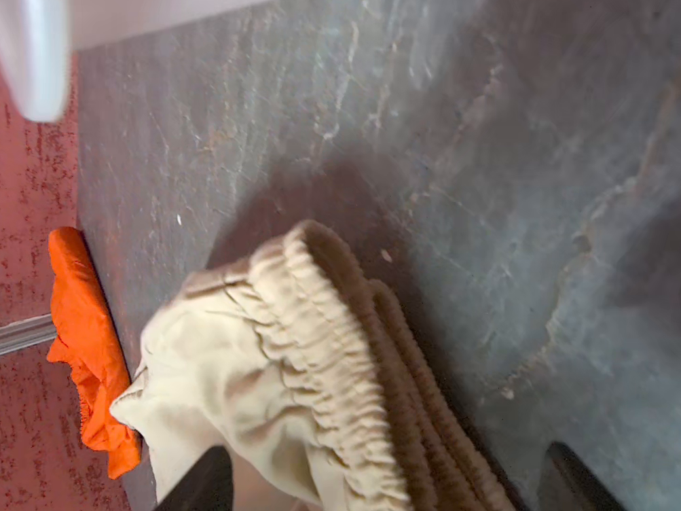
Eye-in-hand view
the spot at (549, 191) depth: 0.122m.
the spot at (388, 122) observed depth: 0.165m.
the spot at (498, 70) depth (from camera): 0.125m.
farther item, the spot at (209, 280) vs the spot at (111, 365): The spot at (111, 365).
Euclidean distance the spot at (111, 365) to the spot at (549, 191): 0.631m.
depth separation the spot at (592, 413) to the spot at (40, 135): 0.496m.
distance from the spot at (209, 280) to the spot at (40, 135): 0.569m.
